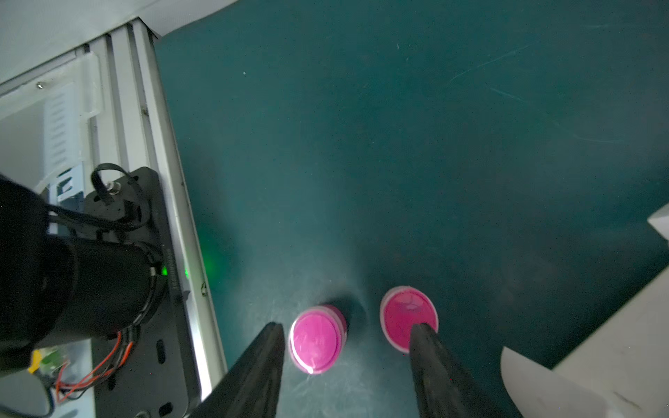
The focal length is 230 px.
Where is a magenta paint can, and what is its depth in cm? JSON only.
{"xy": [407, 308], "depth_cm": 14.7}
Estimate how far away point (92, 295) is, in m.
0.145
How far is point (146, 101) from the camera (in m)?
0.286
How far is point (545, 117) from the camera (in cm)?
20.9
